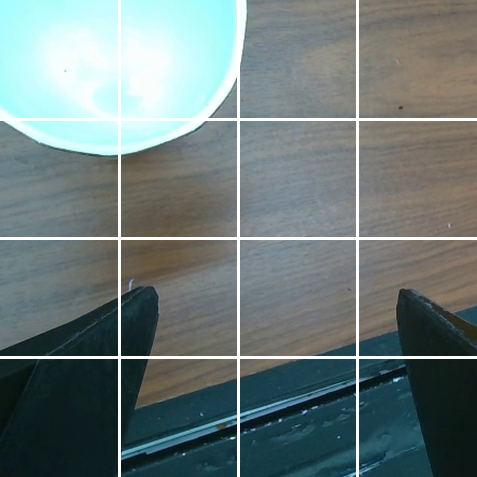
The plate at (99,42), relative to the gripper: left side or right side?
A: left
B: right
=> A
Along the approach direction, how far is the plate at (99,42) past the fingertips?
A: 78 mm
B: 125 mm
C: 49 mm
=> B
